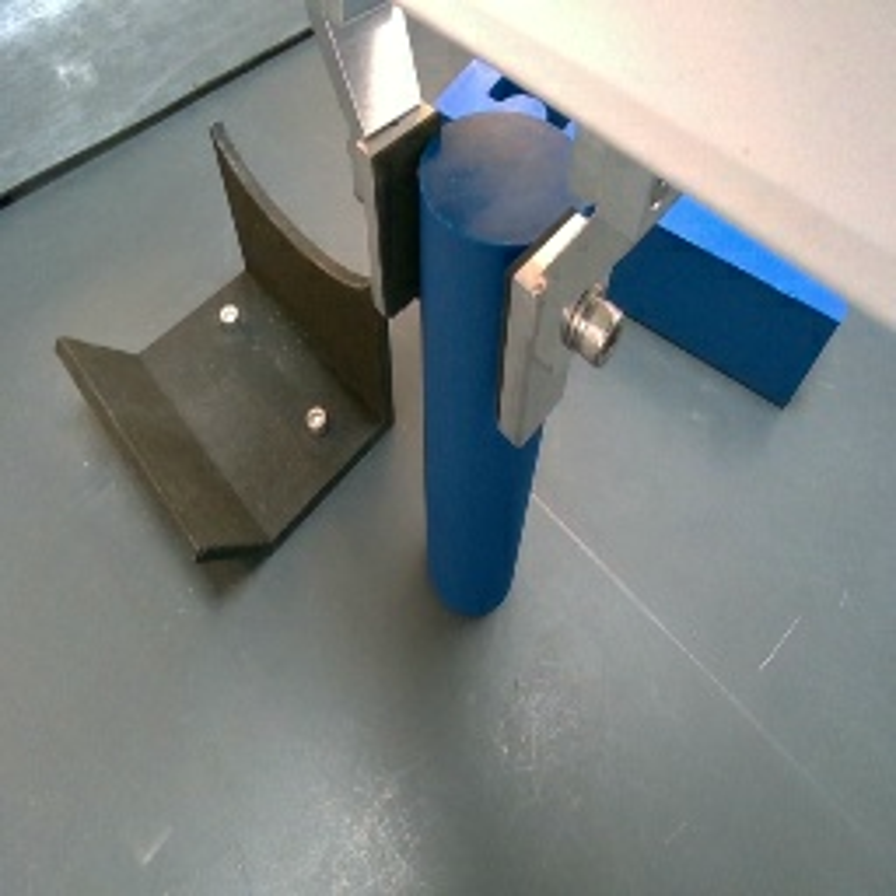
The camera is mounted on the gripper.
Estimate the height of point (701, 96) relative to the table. 19.3 centimeters.
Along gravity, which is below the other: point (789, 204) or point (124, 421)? Point (124, 421).
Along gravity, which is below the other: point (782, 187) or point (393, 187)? Point (393, 187).
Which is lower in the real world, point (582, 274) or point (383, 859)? Point (383, 859).
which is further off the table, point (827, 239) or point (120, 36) Point (827, 239).
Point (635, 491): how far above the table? 0.0 centimeters.
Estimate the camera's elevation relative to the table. 22.7 centimeters.
